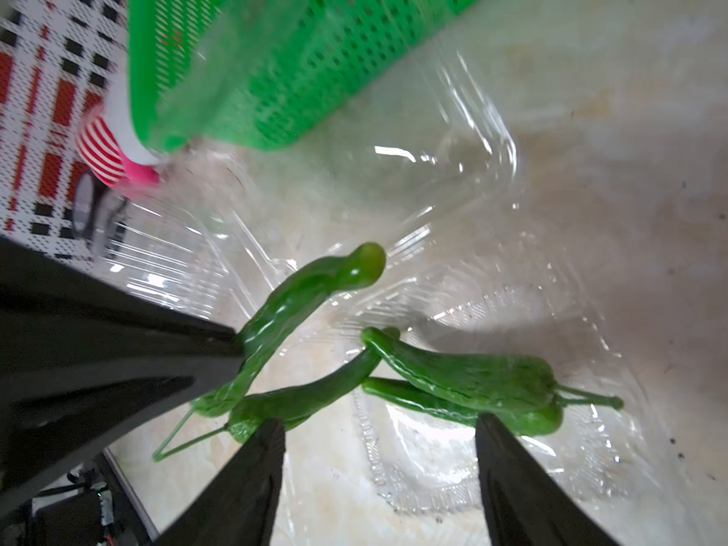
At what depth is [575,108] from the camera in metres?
0.154

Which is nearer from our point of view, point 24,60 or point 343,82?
point 343,82

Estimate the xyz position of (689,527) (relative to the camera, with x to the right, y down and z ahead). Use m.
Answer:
(0.131, 0.095, 0.120)

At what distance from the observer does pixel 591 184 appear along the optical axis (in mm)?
147

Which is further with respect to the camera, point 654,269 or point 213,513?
point 654,269

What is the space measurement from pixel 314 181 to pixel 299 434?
0.190 m

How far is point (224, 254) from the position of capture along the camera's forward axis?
0.324 metres

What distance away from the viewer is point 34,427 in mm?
95

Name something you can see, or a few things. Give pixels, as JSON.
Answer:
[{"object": "open clear box", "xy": [432, 472]}]

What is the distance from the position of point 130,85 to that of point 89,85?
458 mm

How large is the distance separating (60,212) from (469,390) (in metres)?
0.724

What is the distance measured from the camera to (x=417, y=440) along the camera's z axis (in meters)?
0.188

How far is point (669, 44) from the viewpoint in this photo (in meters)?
0.134

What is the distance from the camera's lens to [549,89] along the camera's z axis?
0.161 metres

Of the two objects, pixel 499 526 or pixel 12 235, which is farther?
pixel 12 235

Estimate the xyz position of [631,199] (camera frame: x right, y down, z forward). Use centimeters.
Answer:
(12.5, -3.2, 13.8)

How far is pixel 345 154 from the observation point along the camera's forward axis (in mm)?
241

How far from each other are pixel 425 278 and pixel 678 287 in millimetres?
117
